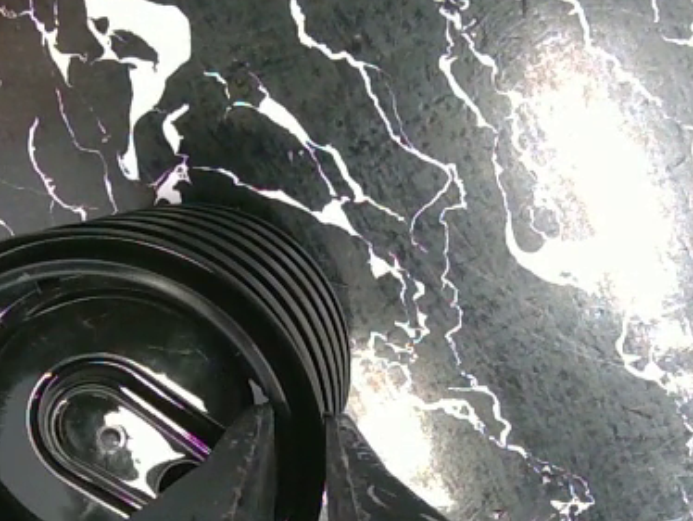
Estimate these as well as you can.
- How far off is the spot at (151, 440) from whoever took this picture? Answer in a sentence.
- The scene depth at the spot at (151, 440) is 15.1 centimeters.
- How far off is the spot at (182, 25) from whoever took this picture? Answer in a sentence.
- The scene depth at the spot at (182, 25) is 20.7 centimeters.
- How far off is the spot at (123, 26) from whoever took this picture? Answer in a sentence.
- The scene depth at the spot at (123, 26) is 20.7 centimeters.
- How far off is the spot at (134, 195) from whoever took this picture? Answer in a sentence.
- The scene depth at the spot at (134, 195) is 21.7 centimeters.
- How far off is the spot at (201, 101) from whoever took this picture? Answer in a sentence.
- The scene depth at the spot at (201, 101) is 21.1 centimeters.
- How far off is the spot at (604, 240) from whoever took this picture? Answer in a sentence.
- The scene depth at the spot at (604, 240) is 21.4 centimeters.
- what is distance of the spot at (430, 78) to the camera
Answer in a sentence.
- The range from the camera to the spot at (430, 78) is 20.7 centimeters.
